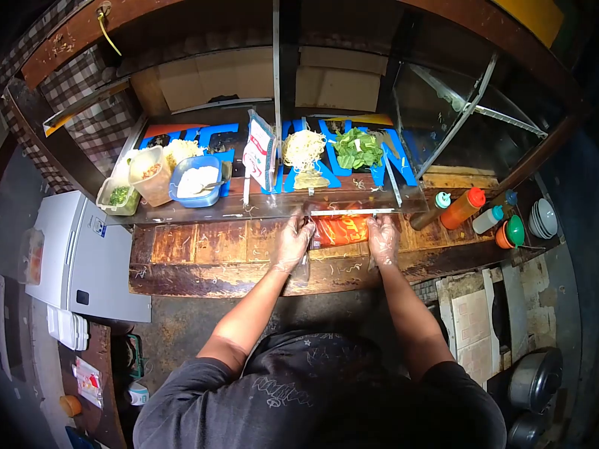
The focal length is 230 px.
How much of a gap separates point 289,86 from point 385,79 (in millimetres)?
313

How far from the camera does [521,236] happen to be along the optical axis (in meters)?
0.545

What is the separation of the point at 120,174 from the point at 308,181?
536 mm

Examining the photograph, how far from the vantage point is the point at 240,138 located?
0.601 m

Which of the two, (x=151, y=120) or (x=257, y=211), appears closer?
(x=257, y=211)

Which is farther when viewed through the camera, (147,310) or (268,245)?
(147,310)

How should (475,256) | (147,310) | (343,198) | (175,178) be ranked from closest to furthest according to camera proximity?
(175,178)
(343,198)
(475,256)
(147,310)

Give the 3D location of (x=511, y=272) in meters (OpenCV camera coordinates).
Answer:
(1.139, 0.270, 0.837)

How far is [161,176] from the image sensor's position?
1.483 feet

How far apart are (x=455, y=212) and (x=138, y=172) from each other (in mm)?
898

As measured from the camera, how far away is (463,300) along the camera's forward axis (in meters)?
0.841

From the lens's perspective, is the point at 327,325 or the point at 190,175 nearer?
the point at 190,175

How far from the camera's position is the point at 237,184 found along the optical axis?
0.539 meters

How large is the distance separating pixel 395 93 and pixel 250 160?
531mm

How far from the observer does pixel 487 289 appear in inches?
33.42

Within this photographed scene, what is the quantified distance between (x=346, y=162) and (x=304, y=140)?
0.117 metres

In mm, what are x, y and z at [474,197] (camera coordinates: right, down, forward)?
(483, -75, 503)

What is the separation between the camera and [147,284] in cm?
55.7

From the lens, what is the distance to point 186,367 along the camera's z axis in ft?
0.864

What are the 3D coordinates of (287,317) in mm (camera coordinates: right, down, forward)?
(-78, 579, 1360)

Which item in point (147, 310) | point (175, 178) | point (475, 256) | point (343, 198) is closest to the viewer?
point (175, 178)

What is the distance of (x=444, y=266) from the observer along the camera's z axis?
1.995 feet

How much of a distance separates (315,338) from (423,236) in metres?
0.465
